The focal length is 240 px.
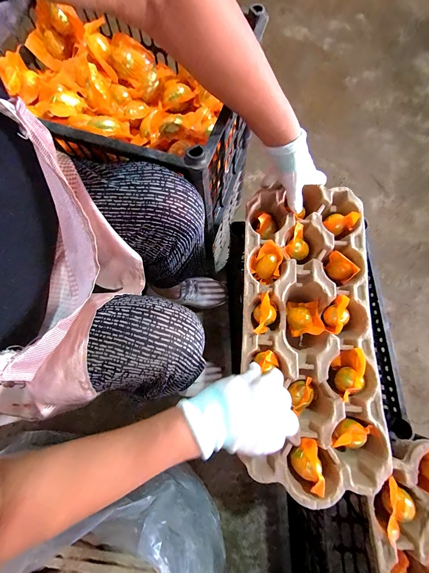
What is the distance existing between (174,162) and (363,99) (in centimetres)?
121.6

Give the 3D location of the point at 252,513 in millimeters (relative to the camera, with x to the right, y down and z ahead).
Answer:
(97, 585, 628)

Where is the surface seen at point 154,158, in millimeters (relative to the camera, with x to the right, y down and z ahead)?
(-79, -167, 317)

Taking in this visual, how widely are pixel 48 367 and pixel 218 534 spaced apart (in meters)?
0.49

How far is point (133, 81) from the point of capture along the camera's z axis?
0.48m

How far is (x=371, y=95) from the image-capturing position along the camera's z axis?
3.426 ft

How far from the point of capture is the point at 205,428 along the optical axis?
0.867 ft

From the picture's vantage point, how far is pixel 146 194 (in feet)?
0.99

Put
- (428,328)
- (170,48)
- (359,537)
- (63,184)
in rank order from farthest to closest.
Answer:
(428,328) > (359,537) > (170,48) > (63,184)

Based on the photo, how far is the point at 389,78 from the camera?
1020mm

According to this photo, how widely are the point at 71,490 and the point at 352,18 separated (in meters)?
1.81

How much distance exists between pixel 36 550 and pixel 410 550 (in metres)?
0.51

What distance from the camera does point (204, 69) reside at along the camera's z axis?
10.80 inches

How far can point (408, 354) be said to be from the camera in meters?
0.70

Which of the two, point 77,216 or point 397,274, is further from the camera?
point 397,274

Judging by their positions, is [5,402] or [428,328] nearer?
[5,402]

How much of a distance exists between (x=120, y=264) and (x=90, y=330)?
0.12 meters

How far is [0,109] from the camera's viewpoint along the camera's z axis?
173mm

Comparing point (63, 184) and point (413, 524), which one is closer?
point (63, 184)

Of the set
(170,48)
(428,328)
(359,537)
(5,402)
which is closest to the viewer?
(170,48)

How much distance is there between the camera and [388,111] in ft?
3.23

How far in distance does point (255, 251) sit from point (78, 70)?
47.1cm

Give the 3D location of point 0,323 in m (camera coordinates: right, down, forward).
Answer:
(-0.185, 0.032, 0.211)
